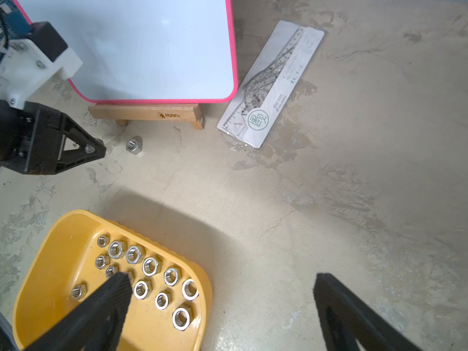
> How much do the fingers need to go left or right to get in line with the white packaged strip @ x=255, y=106? Use a full sentence.
Centering the tool tip on the white packaged strip calls for a sideways translation of 5.1 cm to the right.
> How far does the TCP still need to travel forward to reach the level of the white packaged strip? Use a full sentence.
The fingertips would draw even with the white packaged strip after a forward move of 26.3 cm.
> Tell me the sideways distance I'd have to cover to line up with the silver nut @ x=134, y=254. Use a full sentence.
The horizontal offset in the image from the tool tip to the silver nut @ x=134, y=254 is 13.6 cm to the left.
